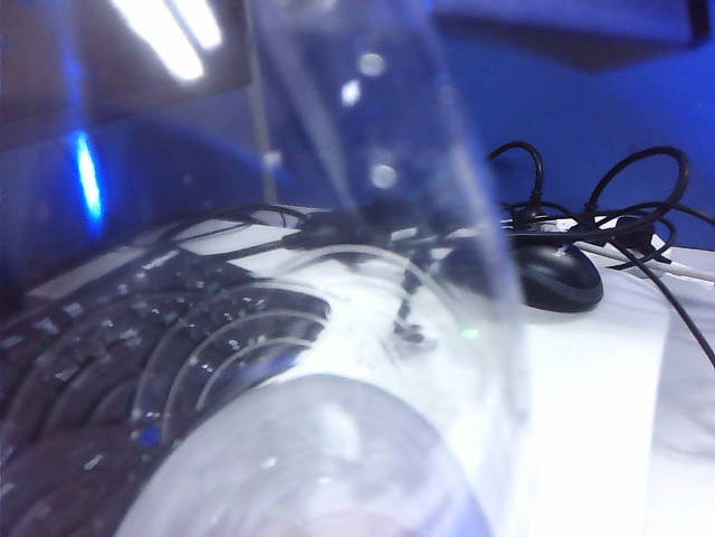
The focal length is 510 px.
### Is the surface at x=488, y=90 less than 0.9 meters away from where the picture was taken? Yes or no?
yes

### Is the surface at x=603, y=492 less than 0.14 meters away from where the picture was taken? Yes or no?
no

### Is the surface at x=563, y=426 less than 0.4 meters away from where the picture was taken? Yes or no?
yes

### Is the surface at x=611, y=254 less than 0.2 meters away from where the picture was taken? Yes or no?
no

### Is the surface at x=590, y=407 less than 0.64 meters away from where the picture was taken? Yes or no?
yes

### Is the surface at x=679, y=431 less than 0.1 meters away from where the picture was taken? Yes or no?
no

